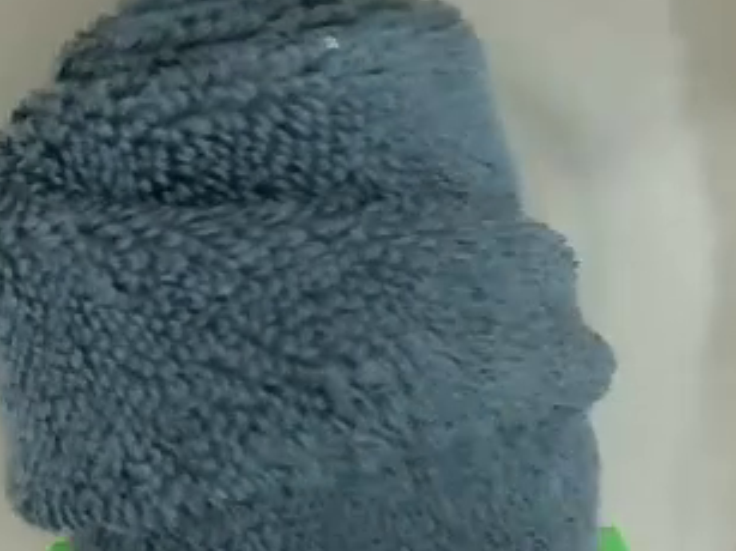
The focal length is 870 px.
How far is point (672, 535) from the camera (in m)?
0.203
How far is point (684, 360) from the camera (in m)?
0.186
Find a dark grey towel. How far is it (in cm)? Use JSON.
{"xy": [298, 451], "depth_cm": 8.2}
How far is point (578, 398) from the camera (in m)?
0.093
